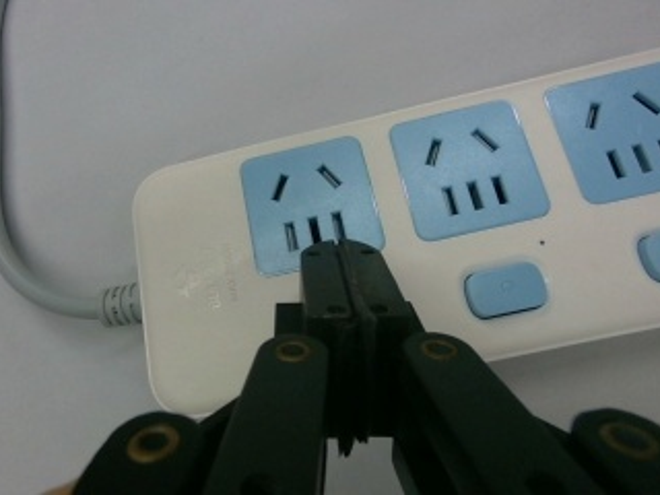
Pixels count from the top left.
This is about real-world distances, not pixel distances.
### Please determine how far apart point x=205, y=168 and point x=75, y=217 are. Round it.
They're about 7 centimeters apart.

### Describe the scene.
A cream power strip with blue socket panels and blue buttons lies on a plain light grey surface, with a grey cable coming out of its left end. A dark gripper with closed jaws reaches in from the bottom of the view, in front of the leftmost socket panel.

### how far away is point x=147, y=77 from the power strip at x=205, y=207
Round it.
Just about 8 centimeters.

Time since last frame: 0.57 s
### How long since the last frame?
0.57 s

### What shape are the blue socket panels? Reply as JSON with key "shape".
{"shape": "square"}

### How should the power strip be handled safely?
Grip the casing; avoid the socket slots.

### depth of the power strip at x=205, y=207
Round it.
Its depth is about 12 centimeters.

